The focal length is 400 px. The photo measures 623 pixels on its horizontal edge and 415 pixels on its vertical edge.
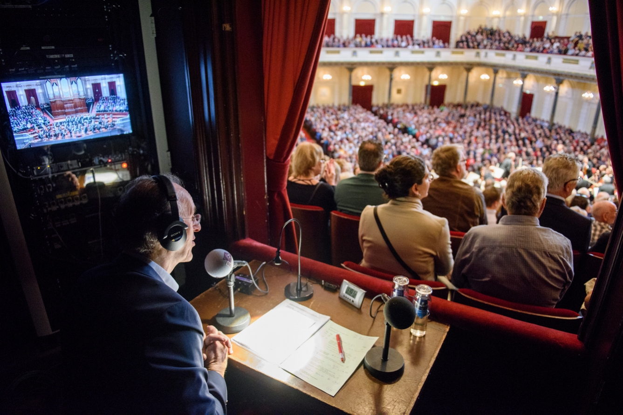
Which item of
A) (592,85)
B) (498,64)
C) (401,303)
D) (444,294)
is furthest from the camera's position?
(498,64)

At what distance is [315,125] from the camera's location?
46.1 ft

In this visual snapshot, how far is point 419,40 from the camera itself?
62.6 feet

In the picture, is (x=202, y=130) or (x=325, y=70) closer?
(x=202, y=130)

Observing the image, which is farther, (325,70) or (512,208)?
(325,70)

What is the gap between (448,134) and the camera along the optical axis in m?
13.4

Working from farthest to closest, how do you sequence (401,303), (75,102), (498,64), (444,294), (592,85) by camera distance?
(498,64) → (592,85) → (75,102) → (444,294) → (401,303)

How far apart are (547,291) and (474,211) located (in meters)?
0.92

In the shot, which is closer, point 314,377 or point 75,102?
point 314,377

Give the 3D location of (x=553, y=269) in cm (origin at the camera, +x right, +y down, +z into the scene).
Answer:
(109, 28, 178)

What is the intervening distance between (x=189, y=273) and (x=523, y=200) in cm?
214

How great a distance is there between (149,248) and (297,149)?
1884 mm

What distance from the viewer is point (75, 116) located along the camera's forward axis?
221 centimetres

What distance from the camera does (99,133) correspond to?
2.32m

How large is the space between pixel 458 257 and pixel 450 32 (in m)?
21.7

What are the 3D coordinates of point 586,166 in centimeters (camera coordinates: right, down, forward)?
(559, -84, 805)

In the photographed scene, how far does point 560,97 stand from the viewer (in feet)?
51.3

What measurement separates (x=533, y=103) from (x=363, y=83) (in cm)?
793

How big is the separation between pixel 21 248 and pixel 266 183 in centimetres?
141

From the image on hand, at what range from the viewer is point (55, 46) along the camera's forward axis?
6.79ft

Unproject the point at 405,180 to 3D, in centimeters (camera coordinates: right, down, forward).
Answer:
(48, -14, 202)

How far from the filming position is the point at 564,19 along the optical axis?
53.0 feet

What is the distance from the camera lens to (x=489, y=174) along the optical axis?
7.93 m
